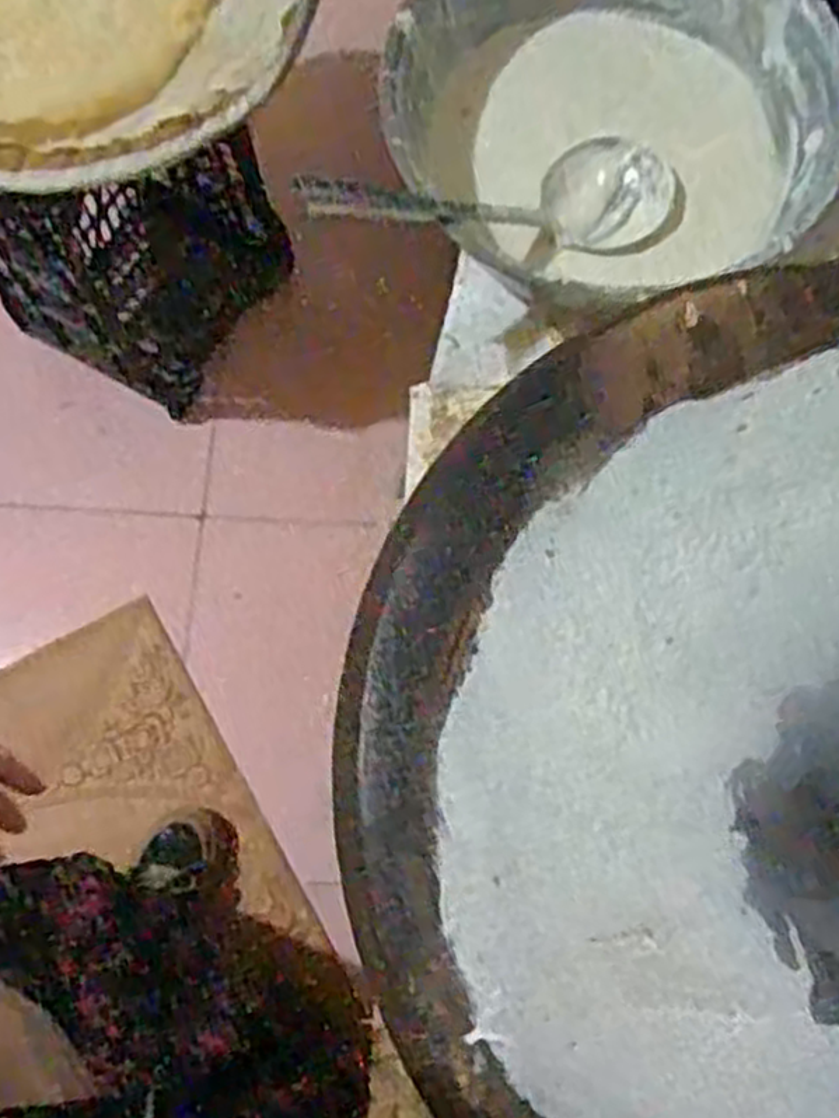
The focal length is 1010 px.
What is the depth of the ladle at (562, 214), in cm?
81.1
